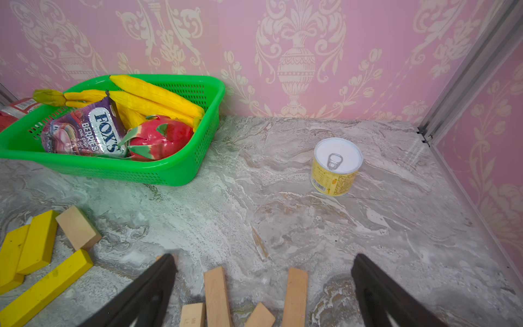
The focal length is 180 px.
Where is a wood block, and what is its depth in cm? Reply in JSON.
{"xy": [295, 307], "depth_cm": 21.2}
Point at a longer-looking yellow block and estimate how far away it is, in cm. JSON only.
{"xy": [55, 282], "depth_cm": 24.7}
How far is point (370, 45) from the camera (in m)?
0.355
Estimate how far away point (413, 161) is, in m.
0.357
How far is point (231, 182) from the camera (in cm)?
35.2
